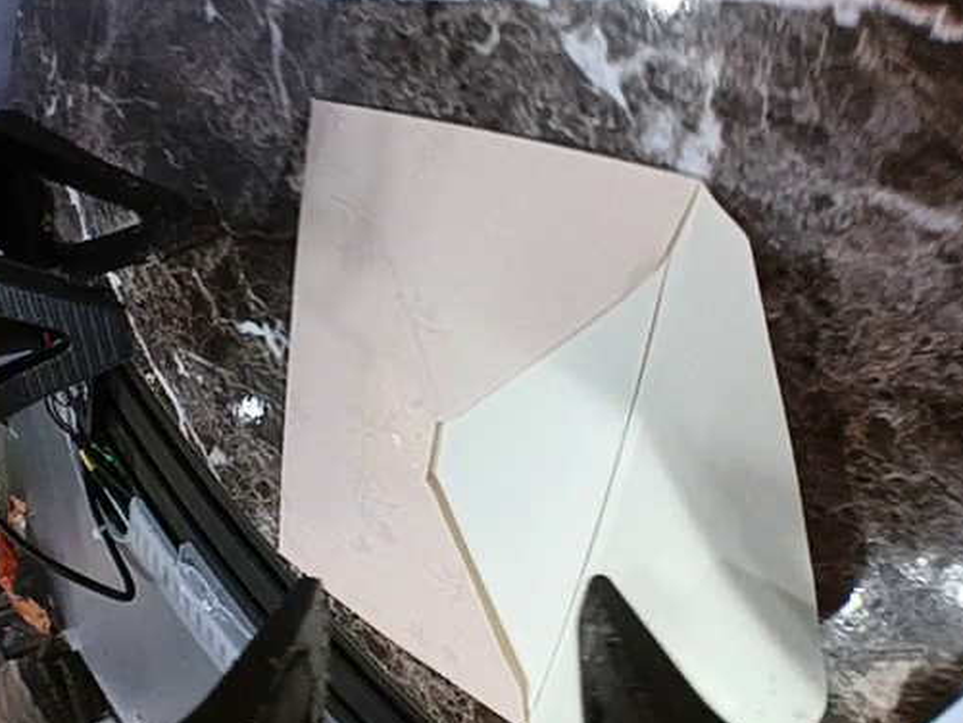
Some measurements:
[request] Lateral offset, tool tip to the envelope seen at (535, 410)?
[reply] Right by 1.8 cm
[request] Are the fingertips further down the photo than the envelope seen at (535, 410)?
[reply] Yes
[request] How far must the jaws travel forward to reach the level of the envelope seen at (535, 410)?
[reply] 5.6 cm
